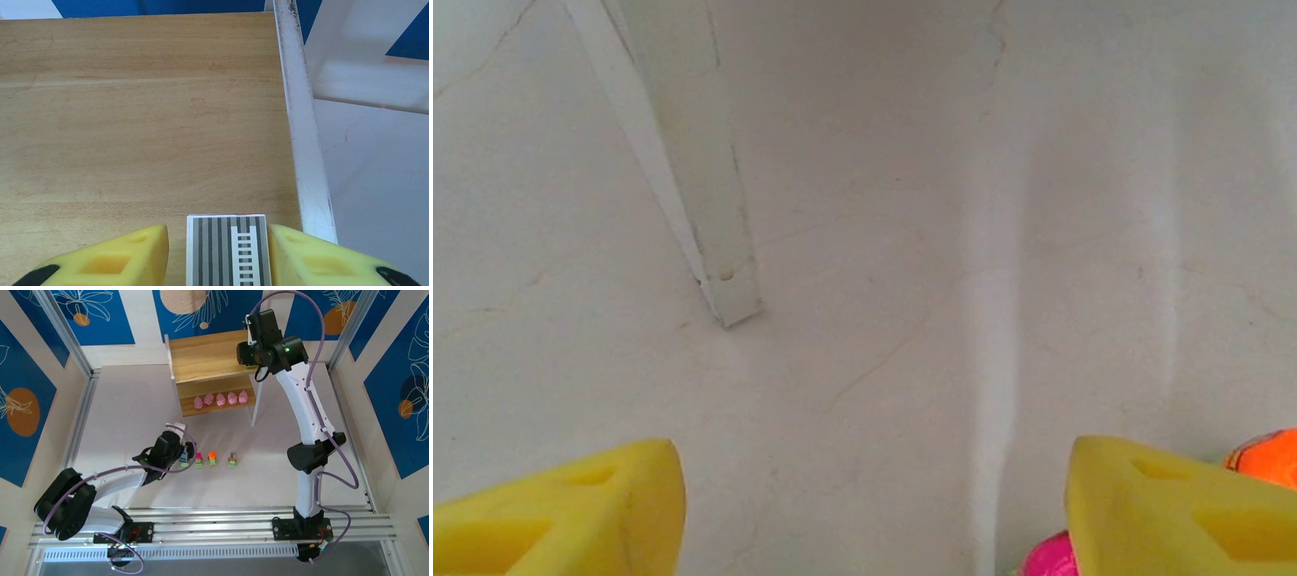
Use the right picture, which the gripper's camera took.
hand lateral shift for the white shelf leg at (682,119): 0.028 m to the left.
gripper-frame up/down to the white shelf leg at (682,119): 0.042 m up.
